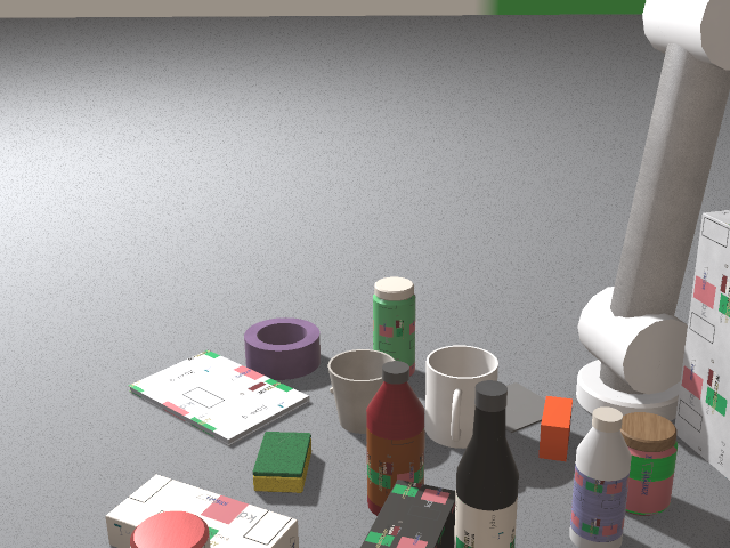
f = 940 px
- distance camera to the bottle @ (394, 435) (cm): 102.8
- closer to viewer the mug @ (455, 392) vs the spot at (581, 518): spot at (581, 518)
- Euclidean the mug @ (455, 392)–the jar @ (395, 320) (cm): 19.6
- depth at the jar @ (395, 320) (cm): 132.9
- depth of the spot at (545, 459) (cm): 118.3
